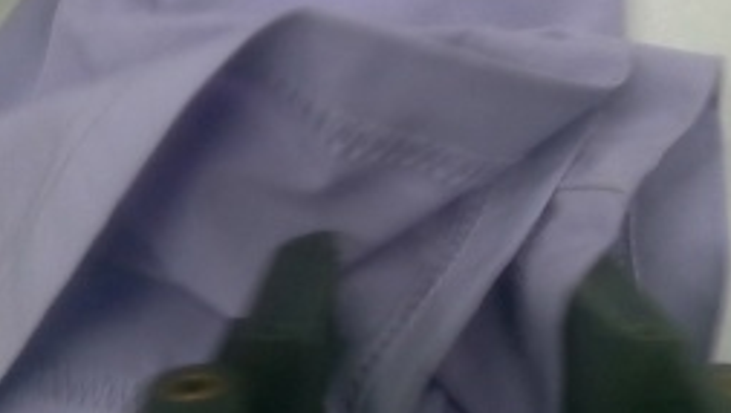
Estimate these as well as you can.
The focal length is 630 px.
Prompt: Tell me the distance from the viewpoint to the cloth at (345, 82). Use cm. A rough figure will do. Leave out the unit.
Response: 10

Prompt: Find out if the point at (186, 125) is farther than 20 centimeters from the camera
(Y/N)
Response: N

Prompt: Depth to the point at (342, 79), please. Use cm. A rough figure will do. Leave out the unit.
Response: 10

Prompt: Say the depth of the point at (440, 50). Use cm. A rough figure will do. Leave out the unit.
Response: 10

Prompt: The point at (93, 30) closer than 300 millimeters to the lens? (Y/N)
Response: Y

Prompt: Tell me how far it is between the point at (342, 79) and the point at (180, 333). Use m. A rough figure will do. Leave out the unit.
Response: 0.05

